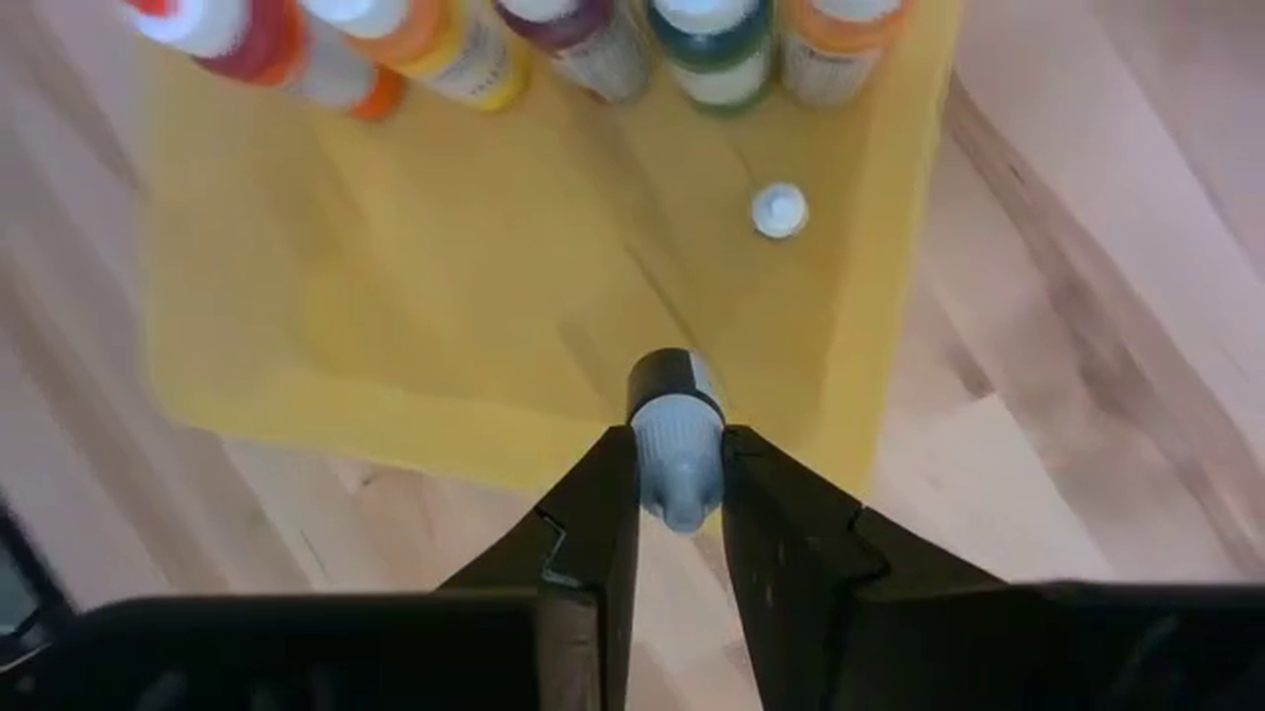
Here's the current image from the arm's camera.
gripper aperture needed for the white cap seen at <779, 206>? 1.9 cm or so.
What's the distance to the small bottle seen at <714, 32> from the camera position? Roughly 16.3 cm from the viewpoint.
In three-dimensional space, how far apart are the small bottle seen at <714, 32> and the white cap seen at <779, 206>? That's roughly 5.7 cm.
